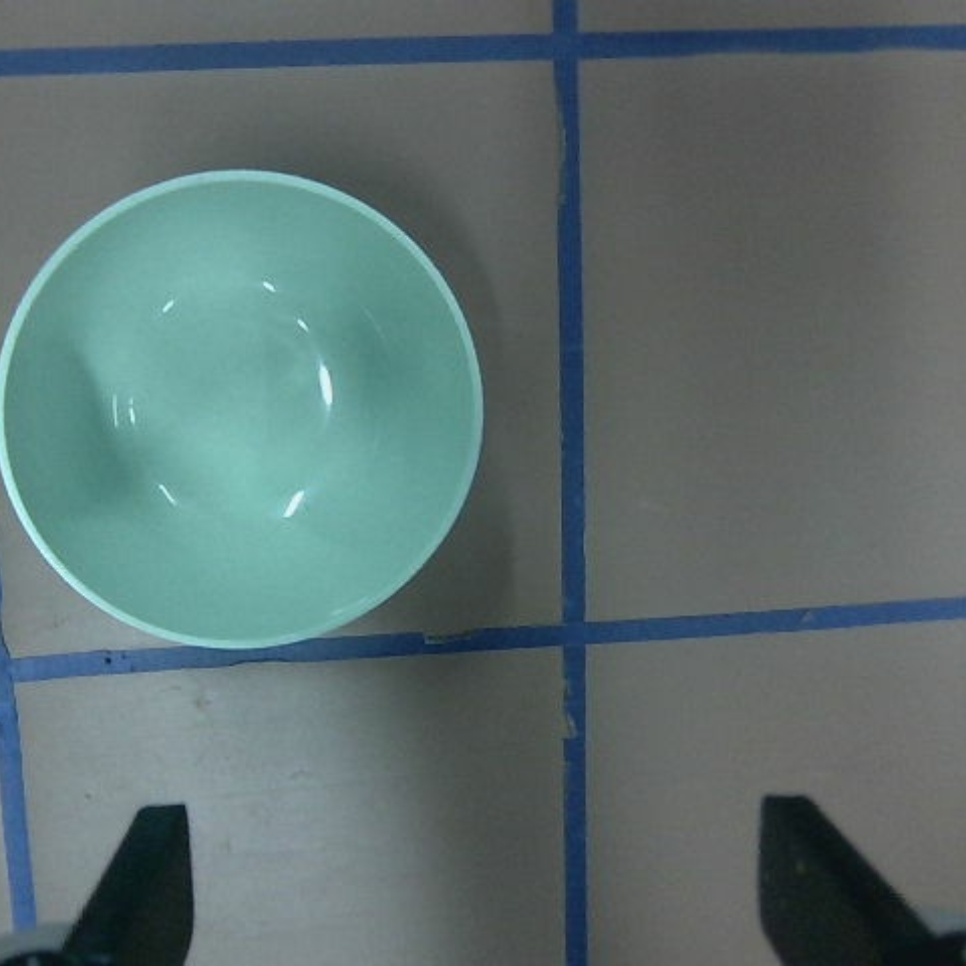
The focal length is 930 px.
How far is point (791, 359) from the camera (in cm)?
38.7
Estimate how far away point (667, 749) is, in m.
0.408
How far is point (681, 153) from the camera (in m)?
0.373
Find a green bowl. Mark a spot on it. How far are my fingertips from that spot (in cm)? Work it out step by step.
Where the fingertips would meet: at (468, 821), depth ≈ 16.0 cm
Green bowl: at (240, 411), depth ≈ 36.2 cm
Ahead = object depth − fingertip depth = 36.2 − 16.0 = 20.2 cm
Right of the fingertips ≈ -7.3 cm
Down from the fingertips ≈ -8.7 cm
Distance = √(ahead² + right² + down²) = √(20.2² + (-7.3)² + (-8.7)²) = 23.2 cm
